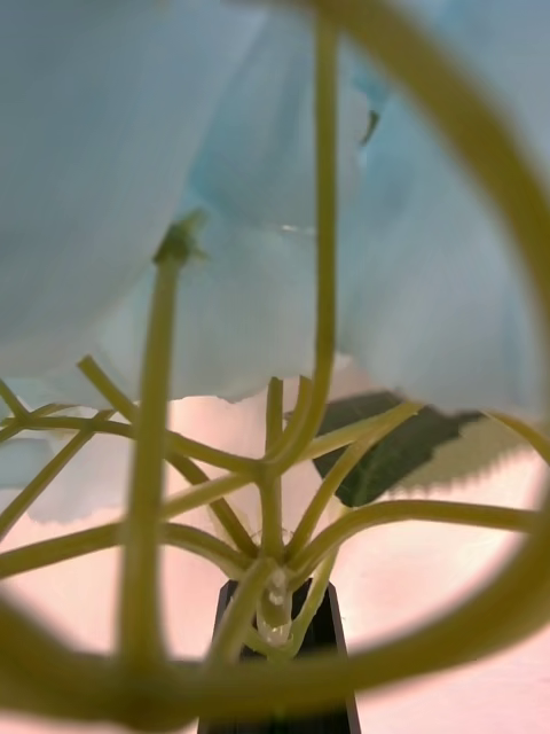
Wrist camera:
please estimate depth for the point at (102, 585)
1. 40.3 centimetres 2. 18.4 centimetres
2
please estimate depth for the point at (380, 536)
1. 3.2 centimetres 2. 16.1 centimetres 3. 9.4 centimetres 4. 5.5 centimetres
2
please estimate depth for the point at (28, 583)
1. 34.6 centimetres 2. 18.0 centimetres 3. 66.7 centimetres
2
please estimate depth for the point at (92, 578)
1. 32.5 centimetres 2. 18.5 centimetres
2
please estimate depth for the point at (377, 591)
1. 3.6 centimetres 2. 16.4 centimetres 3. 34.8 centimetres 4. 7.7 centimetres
2
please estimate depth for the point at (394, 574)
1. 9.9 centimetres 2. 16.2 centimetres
2
